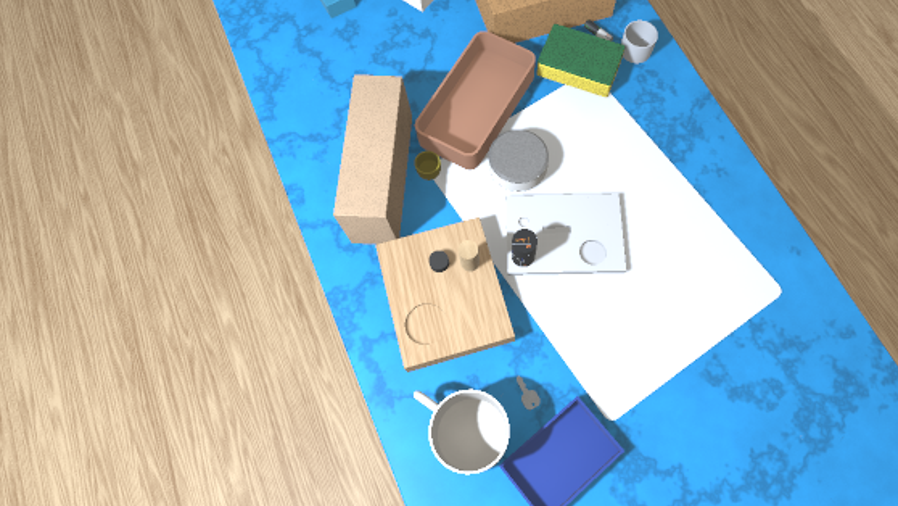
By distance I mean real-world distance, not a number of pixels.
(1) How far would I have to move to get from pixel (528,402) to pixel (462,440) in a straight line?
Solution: about 94 millimetres
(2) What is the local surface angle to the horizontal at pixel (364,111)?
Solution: about 0°
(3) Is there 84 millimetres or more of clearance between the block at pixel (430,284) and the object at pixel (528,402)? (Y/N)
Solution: N
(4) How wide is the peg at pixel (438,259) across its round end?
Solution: about 26 millimetres
